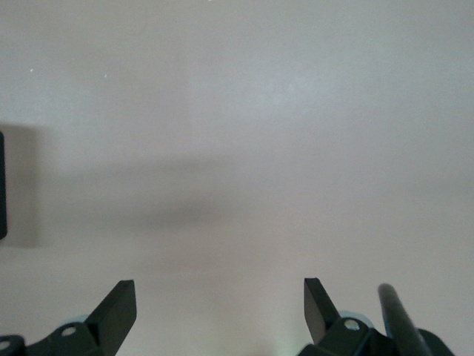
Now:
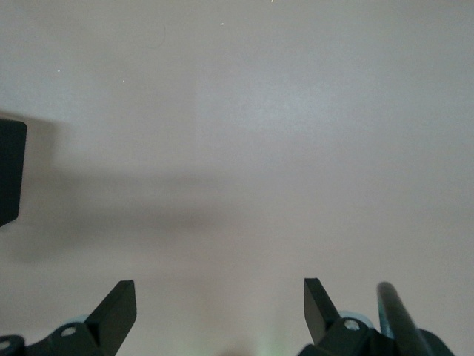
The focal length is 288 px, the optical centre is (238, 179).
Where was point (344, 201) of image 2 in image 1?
[363, 190]
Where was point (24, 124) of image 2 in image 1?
[1, 133]
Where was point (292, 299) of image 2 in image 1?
hidden
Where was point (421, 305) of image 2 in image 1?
[453, 296]
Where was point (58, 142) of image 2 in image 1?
[40, 149]
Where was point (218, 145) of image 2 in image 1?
[217, 139]
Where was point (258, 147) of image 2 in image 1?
[262, 137]
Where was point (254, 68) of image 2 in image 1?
[251, 47]
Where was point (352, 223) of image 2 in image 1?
[373, 213]
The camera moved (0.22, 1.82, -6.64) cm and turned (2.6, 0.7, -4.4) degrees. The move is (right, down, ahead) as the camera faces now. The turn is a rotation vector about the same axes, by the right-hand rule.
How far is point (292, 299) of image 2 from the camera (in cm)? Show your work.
Same point in image 1: hidden, so can't triangulate
Estimated depth ≈ 69.1 cm
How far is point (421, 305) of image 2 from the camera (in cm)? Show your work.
Same point in image 1: (453, 296)
Lens distortion: small
Without the rotation = (453, 296) rotated by (-2.6, -0.7, 4.4) degrees = (442, 327)
Disparity in y = 327 - 305 = 22 px
Pixels from centre = 327 - 179 = 148 px
Depth = (focal length · move down - pixels from centre · move ahead) / disparity = (288 · 1.82 - 148 · (-6.64)) / 22 = (524.16 - (-982.72)) / 22 = 1506.88 / 22 = 68.5 cm
